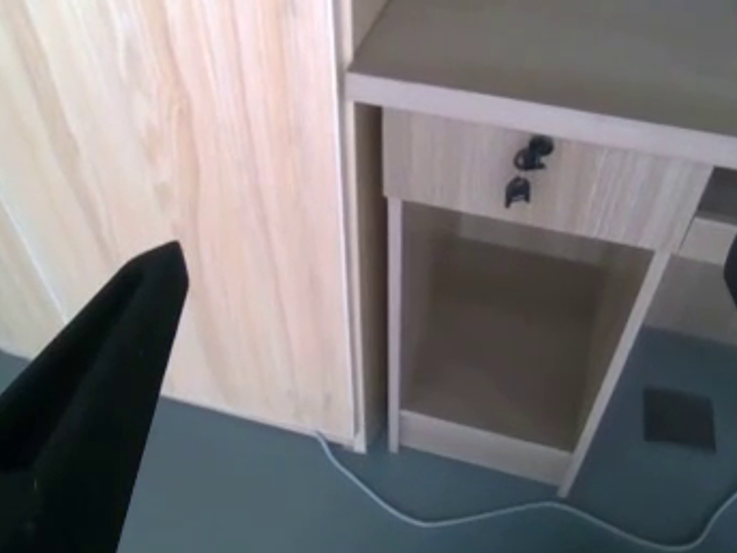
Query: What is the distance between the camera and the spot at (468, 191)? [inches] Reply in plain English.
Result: The camera is 25.0 in from the spot at (468, 191).
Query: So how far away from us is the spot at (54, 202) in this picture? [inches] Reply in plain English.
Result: About 31.0 in from the camera.
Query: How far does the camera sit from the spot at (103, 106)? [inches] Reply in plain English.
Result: It's roughly 26.3 in from the lens.
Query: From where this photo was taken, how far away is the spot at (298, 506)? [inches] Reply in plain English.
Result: Maybe 38.7 in.
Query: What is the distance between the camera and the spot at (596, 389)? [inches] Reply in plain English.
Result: That's 33.0 in.
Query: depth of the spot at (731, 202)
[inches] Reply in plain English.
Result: Its depth is about 23.5 in.
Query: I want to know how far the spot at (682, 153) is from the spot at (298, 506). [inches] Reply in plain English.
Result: Straight line: 27.4 in.
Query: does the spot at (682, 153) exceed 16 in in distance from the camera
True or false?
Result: true
